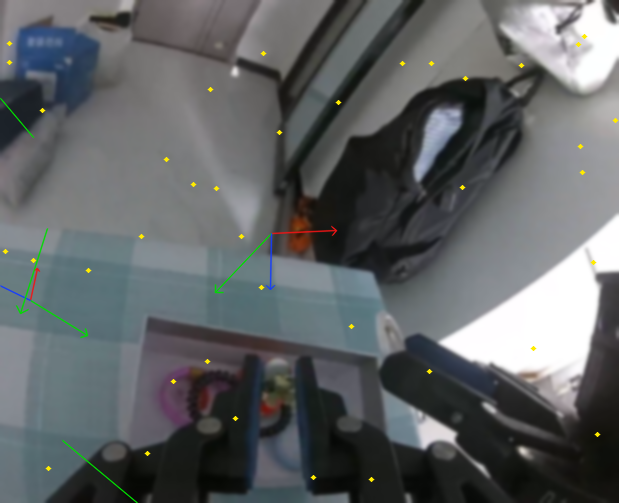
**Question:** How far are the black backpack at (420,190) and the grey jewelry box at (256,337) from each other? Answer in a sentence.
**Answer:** It's about 35.3 centimeters.

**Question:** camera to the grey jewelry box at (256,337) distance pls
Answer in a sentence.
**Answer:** That's 19.1 centimeters.

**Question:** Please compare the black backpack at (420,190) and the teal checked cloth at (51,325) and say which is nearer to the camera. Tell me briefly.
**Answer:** The teal checked cloth, I think.

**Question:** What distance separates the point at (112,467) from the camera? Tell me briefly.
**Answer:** Roughly 4.7 centimeters.

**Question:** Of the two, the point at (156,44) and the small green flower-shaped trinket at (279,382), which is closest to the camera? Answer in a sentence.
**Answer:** That's the small green flower-shaped trinket at (279,382).

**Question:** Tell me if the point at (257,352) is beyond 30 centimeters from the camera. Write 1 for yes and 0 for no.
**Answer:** 0

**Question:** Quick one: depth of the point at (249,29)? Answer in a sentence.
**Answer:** The depth is 175.3 centimeters.

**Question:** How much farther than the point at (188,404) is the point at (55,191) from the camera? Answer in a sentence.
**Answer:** I'd say 46.8 centimeters.

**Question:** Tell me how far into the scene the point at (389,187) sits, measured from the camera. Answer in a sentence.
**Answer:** I'd estimate 45.4 centimeters.

